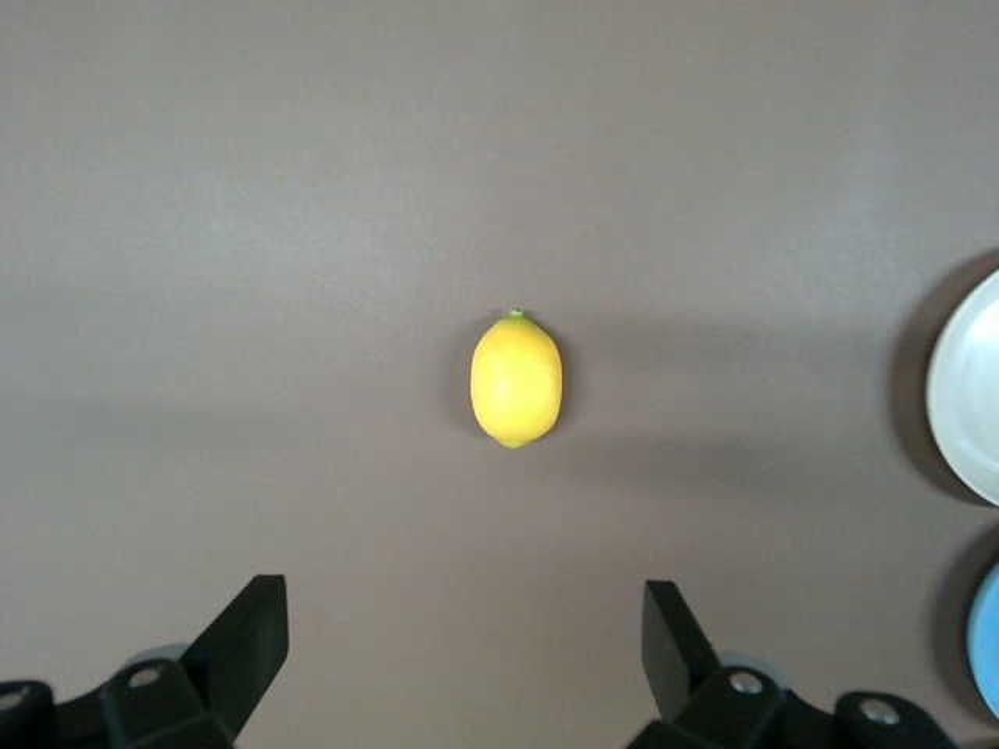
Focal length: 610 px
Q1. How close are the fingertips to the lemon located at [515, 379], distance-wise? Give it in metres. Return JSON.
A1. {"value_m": 0.235}

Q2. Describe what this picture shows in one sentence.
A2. A yellow lemon sits on a plain grey-brown surface between and beyond two black gripper fingers, with a white round object and a blue rounded object partly visible at the right edge.

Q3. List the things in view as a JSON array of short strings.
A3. ["yellow lemon", "white round object, partly out of frame", "blue rounded object, partly out of frame", "two black gripper fingers", "grey-brown surface"]

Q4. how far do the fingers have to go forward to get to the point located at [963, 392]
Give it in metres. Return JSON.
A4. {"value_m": 0.272}

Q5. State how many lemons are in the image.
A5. One lemon

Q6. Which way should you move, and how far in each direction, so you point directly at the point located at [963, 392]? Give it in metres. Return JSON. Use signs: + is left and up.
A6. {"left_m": -0.341, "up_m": 0.030}

